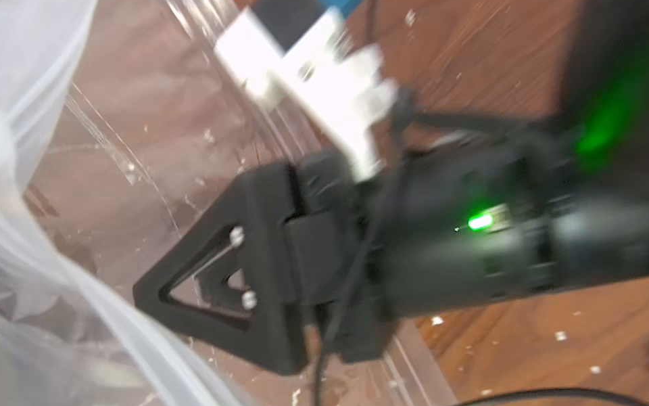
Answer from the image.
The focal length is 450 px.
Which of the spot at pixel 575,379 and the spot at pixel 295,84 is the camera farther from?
spot at pixel 575,379
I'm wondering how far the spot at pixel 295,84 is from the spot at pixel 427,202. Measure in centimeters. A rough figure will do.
7
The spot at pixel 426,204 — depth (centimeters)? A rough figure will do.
15
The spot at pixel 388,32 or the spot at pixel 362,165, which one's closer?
spot at pixel 362,165
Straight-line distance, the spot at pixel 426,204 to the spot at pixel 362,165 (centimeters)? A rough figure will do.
3
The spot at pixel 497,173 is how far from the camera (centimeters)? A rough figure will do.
14
